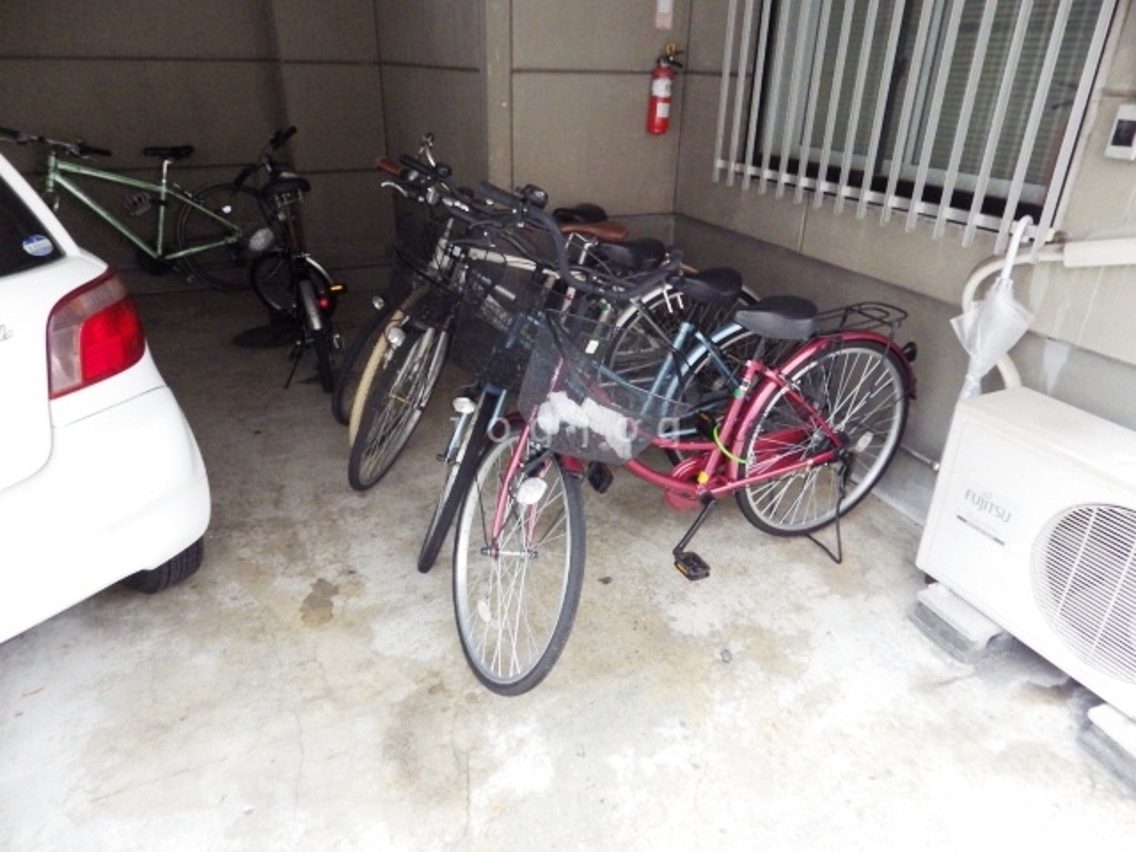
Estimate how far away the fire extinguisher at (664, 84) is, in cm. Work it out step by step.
Opposite edges: (673, 44), (651, 135)
Real size ≈ 42.4 cm
Apparent size = √((673 − 651)² + (135 − 44)²) = 94 px
Focal length ≈ 720 px
Depth = focal length × real size / apparent size = 720 × 42.4 / 94 = 324.8 cm
